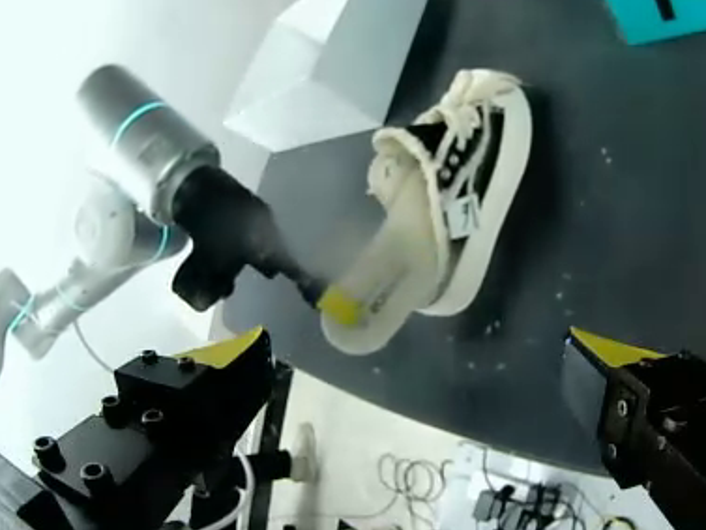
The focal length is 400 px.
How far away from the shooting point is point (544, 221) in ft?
1.055

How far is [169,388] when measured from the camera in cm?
7.5

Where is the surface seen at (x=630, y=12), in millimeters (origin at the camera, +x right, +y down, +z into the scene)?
(243, -220, 234)

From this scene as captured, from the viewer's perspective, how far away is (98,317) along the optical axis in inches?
53.59

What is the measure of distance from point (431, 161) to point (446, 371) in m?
0.197

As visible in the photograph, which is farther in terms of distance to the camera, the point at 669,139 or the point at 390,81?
the point at 390,81

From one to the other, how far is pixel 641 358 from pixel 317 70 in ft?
1.677

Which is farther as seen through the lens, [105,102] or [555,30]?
[555,30]

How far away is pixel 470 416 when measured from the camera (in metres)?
0.330

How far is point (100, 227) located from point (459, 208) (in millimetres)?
357

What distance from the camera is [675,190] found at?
0.229 m

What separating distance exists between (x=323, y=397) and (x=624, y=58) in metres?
1.667

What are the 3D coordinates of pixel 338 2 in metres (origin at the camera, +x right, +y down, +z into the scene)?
(-0.048, -0.507, 0.657)

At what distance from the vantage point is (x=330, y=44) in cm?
48.6

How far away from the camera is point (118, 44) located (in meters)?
1.264

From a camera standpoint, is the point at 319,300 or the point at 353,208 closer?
the point at 319,300

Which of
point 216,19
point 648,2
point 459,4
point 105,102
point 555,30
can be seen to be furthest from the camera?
point 216,19

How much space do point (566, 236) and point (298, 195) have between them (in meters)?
0.499

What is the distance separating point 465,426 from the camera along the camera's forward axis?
1.090ft

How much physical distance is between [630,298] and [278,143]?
0.707 meters

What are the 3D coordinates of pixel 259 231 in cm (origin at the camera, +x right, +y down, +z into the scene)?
(-7.7, -2.6, 31.9)

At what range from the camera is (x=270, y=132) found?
72.4 cm

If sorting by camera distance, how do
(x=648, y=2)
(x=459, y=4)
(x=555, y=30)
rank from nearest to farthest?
(x=648, y=2) → (x=555, y=30) → (x=459, y=4)
